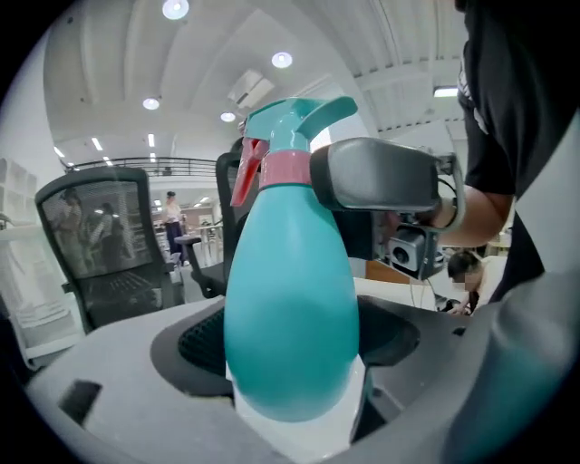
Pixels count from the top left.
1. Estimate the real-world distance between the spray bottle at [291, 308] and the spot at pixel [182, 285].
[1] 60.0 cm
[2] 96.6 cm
[2] 96.6 cm
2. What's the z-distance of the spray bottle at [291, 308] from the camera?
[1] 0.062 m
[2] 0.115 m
[1] 0.062 m
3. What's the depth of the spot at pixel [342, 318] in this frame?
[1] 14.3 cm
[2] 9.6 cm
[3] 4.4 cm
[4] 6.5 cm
[4] 6.5 cm
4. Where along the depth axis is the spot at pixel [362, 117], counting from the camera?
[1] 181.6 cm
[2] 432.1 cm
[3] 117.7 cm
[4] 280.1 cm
[1] 181.6 cm
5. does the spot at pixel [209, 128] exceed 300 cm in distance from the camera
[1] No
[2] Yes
[2] Yes
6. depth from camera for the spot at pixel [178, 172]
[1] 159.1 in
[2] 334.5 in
[1] 159.1 in
